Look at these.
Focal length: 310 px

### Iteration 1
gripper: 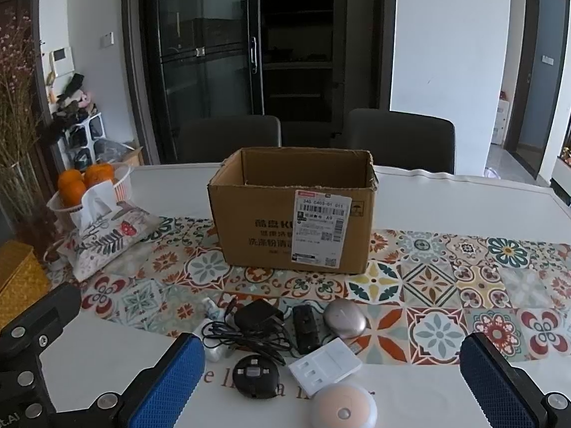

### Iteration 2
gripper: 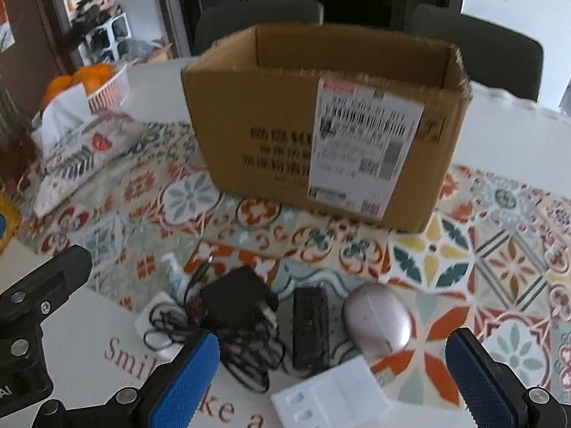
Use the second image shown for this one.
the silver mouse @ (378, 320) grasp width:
5.1 cm
